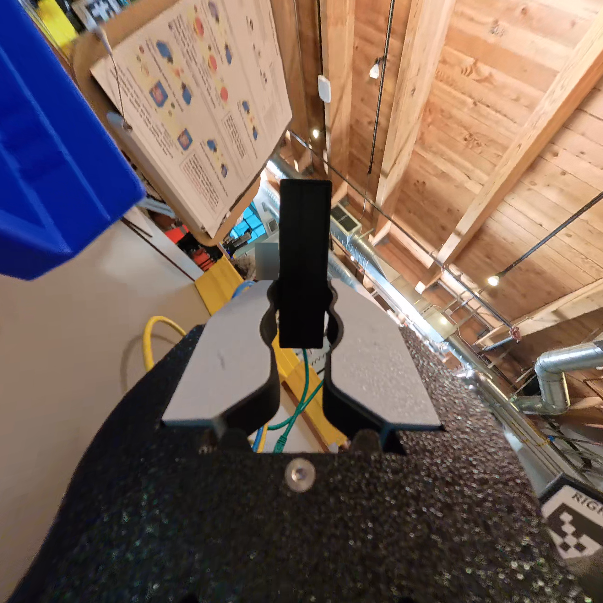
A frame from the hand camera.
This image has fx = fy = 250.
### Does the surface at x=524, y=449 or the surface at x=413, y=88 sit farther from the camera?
surface at x=524, y=449

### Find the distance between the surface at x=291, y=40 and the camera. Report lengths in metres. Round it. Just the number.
3.7

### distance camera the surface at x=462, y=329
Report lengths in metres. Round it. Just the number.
4.2

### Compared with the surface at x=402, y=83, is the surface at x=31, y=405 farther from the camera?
No

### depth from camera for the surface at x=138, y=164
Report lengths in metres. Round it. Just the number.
0.4

